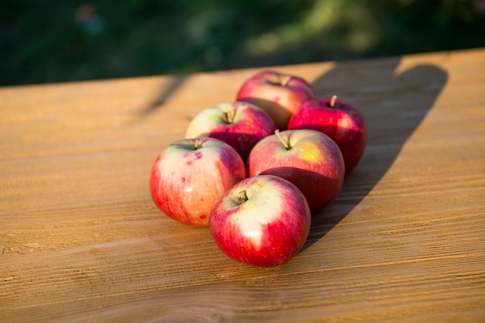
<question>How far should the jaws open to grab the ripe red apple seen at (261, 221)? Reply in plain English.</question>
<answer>The ripe red apple seen at (261, 221) is roughly 7.1 centimeters across.</answer>
